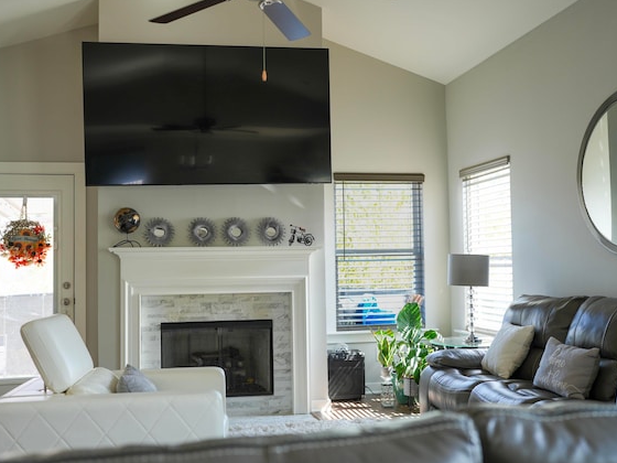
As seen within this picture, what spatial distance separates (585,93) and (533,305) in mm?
1442

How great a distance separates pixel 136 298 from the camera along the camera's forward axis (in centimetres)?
498

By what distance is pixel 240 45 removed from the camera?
5.19 m

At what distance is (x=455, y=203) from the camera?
6001 mm

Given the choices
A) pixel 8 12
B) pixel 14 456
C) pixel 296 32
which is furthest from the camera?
pixel 8 12

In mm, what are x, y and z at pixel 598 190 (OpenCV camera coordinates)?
(1821, -259, 3921)

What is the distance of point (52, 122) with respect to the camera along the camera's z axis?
5500 millimetres

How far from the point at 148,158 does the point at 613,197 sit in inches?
130

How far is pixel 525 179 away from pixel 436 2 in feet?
4.92

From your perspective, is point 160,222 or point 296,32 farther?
point 160,222

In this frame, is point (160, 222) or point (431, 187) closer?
point (160, 222)

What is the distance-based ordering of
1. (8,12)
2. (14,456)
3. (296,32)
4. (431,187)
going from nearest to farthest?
1. (14,456)
2. (296,32)
3. (8,12)
4. (431,187)

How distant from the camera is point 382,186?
6046mm

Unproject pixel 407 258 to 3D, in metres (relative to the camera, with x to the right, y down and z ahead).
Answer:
(0.96, 0.26, 6.07)

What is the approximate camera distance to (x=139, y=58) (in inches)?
191

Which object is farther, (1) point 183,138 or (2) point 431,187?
(2) point 431,187

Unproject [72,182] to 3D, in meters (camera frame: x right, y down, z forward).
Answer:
(-2.10, -0.44, 5.52)

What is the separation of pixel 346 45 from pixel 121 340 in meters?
3.40

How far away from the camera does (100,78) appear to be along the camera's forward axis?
480 centimetres

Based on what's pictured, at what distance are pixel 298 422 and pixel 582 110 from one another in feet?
9.98

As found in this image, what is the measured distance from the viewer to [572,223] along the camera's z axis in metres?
4.22

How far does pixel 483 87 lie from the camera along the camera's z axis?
5.49 m

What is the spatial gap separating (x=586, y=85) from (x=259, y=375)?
3.33 metres
